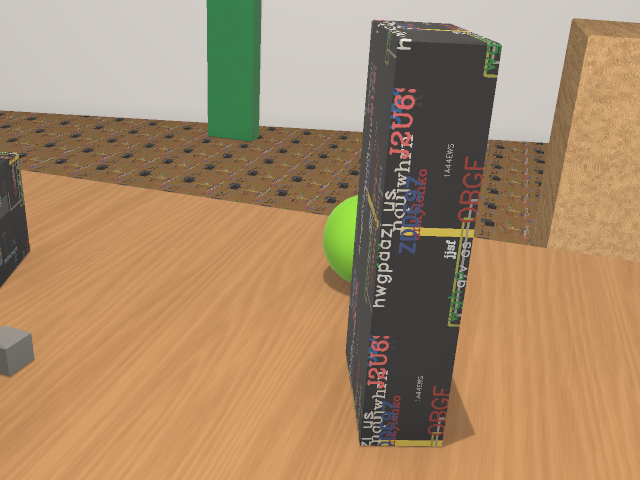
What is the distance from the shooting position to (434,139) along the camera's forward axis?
0.255 metres

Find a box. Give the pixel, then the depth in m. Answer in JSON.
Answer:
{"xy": [415, 223], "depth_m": 0.268}

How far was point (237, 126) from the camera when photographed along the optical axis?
3247 mm

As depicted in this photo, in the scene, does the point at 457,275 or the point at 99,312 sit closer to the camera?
the point at 457,275

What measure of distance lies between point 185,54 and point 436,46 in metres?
3.397

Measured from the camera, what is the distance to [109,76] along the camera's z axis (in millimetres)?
3497

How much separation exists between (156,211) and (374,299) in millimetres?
336

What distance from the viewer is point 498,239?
2252 mm

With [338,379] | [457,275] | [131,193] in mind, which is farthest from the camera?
[131,193]

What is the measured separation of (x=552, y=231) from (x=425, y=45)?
124.5 centimetres

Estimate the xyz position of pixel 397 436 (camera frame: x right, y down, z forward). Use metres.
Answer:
(0.035, 0.089, 0.307)

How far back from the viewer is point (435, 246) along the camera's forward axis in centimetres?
27.2

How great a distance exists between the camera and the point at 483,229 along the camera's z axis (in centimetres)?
233.1

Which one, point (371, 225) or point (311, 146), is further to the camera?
point (311, 146)

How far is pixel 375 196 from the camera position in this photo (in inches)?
11.15

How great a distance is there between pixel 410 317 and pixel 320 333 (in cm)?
12.4

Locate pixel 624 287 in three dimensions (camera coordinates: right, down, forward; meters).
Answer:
(0.216, 0.034, 0.482)

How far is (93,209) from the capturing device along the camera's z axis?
1.863ft
